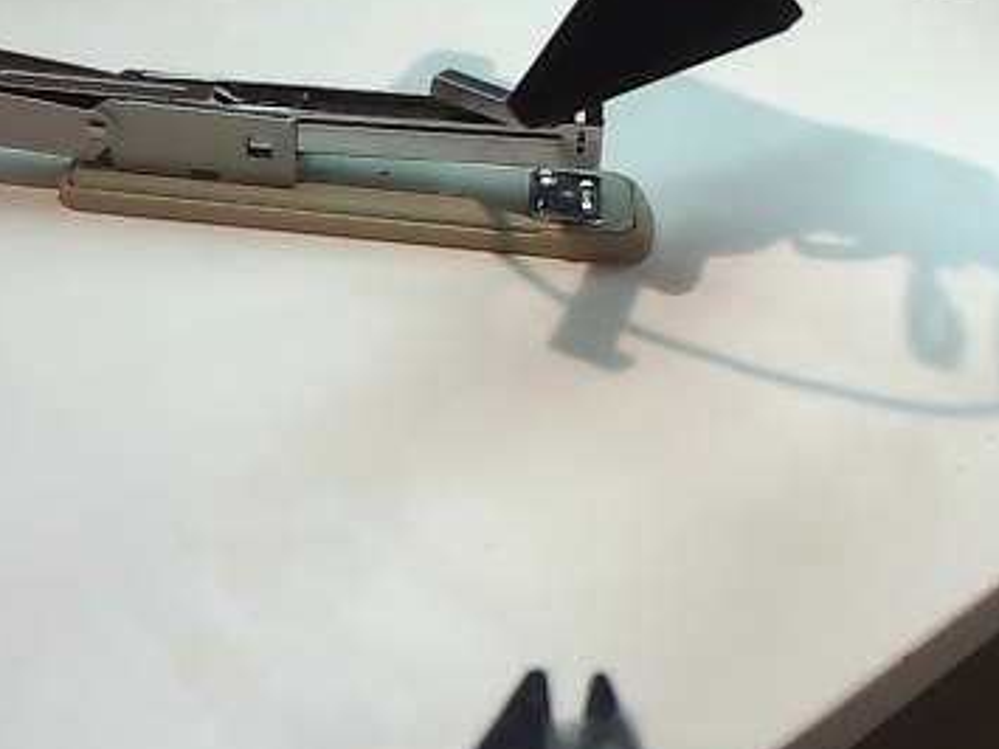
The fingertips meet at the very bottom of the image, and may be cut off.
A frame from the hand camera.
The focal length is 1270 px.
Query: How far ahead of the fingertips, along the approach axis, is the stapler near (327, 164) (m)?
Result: 0.257 m
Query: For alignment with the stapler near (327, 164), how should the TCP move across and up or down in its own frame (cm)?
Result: 9.5 cm to the left, 8.5 cm down
